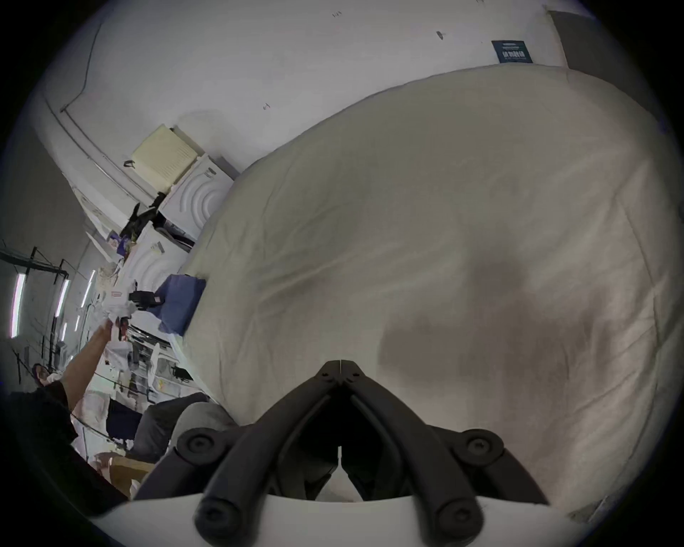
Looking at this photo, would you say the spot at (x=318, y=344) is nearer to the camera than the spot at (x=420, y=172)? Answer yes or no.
yes
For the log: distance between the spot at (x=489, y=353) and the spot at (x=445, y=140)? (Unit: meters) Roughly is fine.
0.29 m
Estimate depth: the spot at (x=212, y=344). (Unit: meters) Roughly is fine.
0.32 m
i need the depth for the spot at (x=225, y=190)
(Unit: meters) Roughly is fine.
1.24 m
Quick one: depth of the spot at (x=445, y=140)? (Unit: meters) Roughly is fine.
0.24 m
